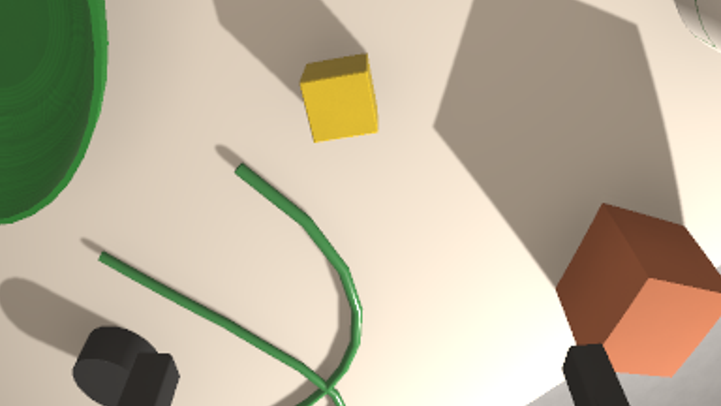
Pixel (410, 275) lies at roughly 25.8 cm from the camera.
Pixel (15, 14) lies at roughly 18.1 cm from the camera.
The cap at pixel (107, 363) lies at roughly 26.2 cm from the camera.
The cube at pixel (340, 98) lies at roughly 18.4 cm from the camera.
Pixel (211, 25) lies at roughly 19.3 cm from the camera.
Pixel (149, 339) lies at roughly 28.9 cm from the camera.
